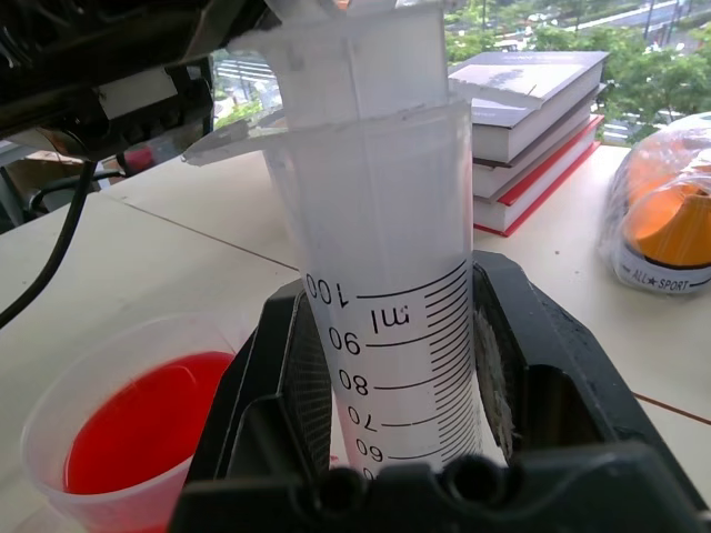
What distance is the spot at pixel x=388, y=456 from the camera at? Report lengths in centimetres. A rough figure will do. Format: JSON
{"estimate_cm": 9}
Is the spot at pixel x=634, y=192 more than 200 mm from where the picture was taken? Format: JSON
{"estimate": true}
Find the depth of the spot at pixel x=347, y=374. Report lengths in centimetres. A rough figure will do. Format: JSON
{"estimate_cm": 8}
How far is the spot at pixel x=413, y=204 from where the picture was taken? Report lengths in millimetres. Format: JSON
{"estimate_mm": 68}
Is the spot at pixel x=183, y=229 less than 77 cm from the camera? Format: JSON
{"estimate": true}
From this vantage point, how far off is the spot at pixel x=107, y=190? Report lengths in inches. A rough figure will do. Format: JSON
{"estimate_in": 24}
